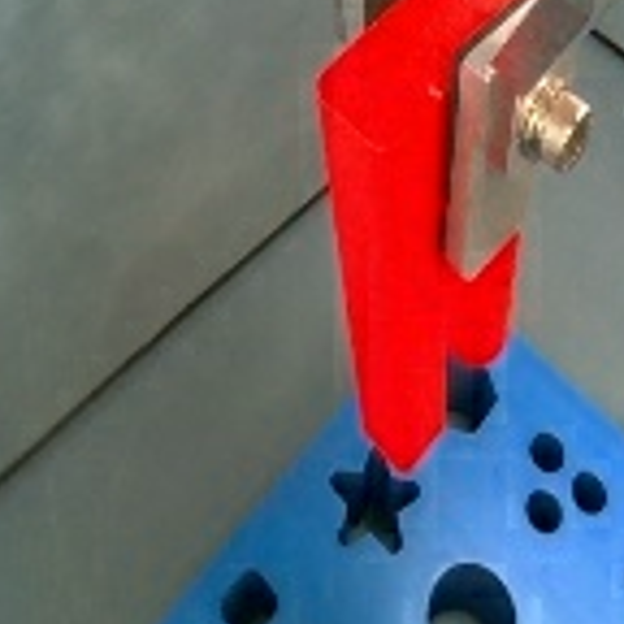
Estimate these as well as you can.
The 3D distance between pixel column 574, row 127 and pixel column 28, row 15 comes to 370 millimeters.
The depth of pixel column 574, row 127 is 110 millimeters.
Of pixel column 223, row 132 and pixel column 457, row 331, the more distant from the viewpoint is pixel column 223, row 132.
